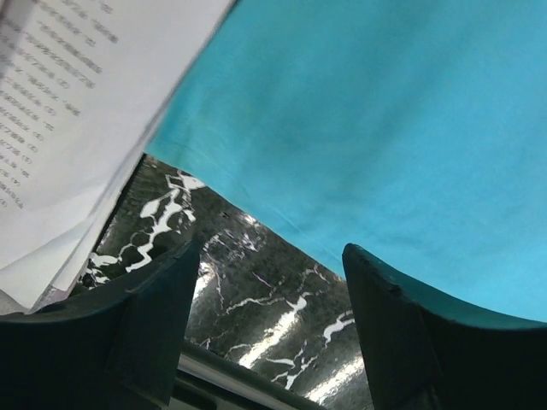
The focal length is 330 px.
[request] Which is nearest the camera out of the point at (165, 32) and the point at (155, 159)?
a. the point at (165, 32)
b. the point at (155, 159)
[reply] a. the point at (165, 32)
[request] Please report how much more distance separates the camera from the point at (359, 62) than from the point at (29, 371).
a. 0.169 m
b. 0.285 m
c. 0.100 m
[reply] c. 0.100 m
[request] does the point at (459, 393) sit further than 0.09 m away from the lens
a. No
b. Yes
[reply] a. No
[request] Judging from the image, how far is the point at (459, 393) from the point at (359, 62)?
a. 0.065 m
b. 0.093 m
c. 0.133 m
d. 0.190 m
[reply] c. 0.133 m
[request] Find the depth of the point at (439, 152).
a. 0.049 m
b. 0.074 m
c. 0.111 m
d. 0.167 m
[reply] d. 0.167 m
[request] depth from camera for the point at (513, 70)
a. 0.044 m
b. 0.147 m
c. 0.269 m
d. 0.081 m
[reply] b. 0.147 m
